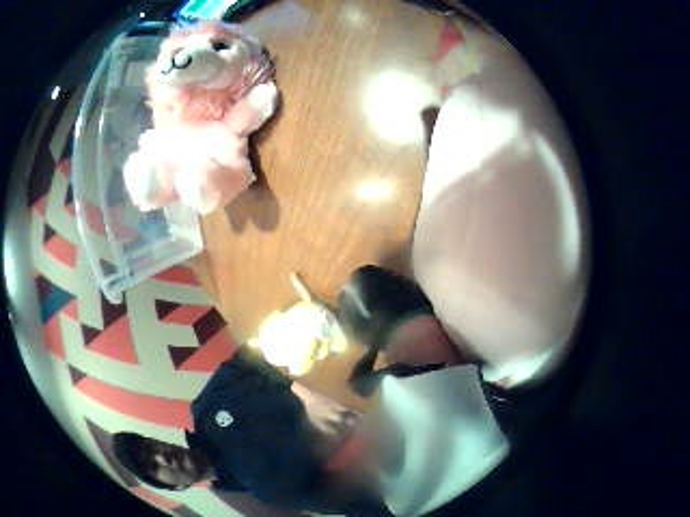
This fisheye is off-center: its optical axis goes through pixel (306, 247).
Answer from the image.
From where the picture was taken, the point at x=270, y=113 is about 10 cm away.
The scene depth at the point at x=272, y=115 is 11 cm.
The range from the camera to the point at x=253, y=115 is 10 cm.
